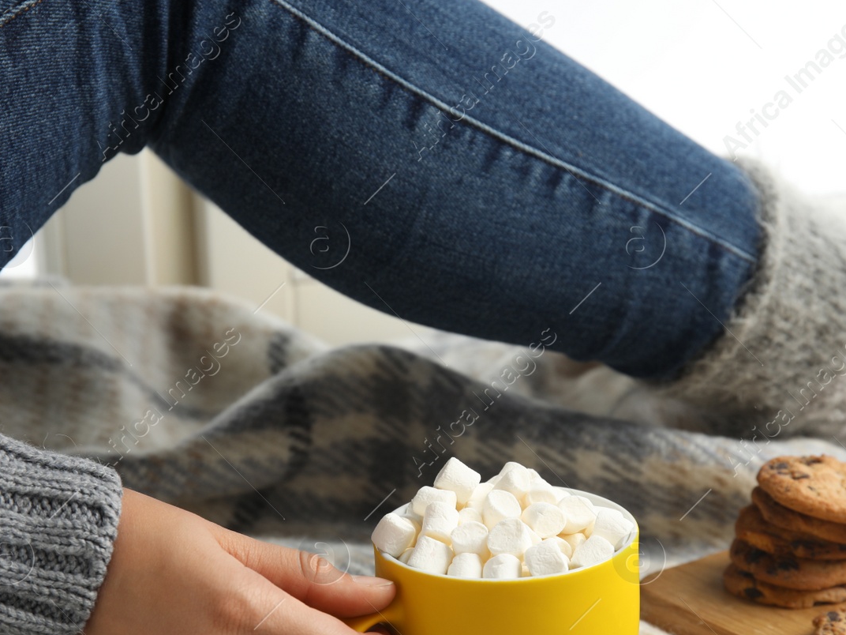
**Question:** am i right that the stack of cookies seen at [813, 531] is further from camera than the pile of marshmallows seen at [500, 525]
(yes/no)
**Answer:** Yes

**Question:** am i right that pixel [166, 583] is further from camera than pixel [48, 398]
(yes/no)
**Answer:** No

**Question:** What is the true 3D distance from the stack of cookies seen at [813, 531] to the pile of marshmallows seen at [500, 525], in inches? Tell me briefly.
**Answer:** Straight line: 6.6 inches.

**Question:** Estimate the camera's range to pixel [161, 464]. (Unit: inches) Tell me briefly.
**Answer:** 27.1 inches.

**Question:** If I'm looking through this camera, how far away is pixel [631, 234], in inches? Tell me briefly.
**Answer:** Looks like 24.0 inches.

